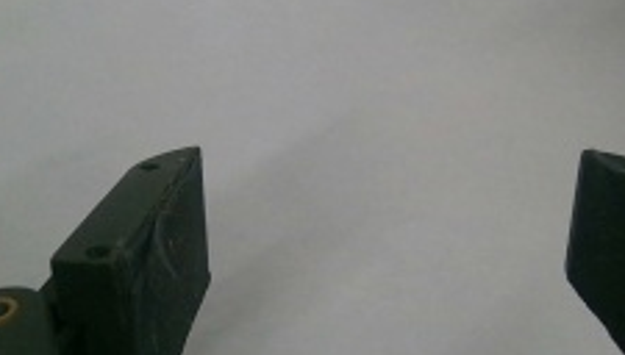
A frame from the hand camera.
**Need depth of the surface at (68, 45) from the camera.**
0.163 m

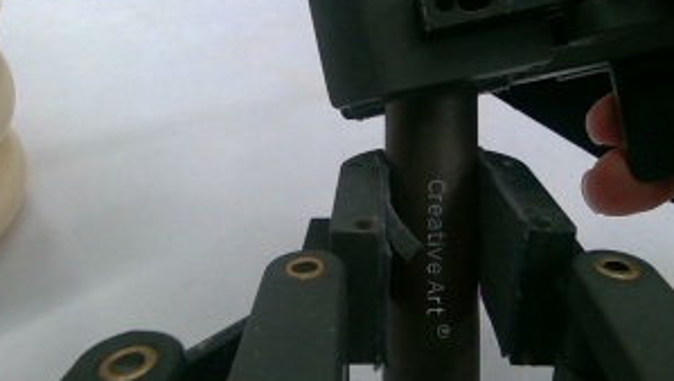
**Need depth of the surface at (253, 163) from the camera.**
0.250 m

